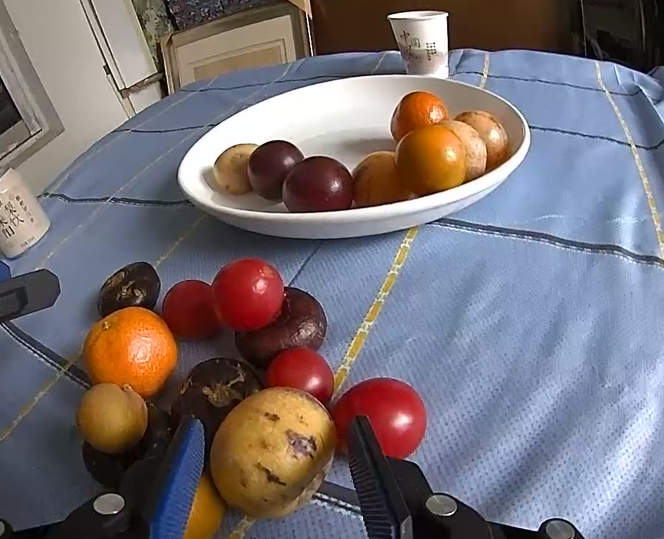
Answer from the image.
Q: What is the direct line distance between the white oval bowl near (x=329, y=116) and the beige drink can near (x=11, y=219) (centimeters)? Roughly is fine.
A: 34 centimeters
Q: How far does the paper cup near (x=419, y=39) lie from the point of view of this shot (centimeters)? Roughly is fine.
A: 43 centimeters
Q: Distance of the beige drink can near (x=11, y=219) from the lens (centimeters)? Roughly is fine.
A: 33 centimeters
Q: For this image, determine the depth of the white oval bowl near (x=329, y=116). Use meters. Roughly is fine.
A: 0.38 meters
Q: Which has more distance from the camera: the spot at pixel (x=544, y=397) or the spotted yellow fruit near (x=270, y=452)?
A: The spot at pixel (x=544, y=397)
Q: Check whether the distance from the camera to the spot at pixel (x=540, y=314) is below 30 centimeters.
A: Yep
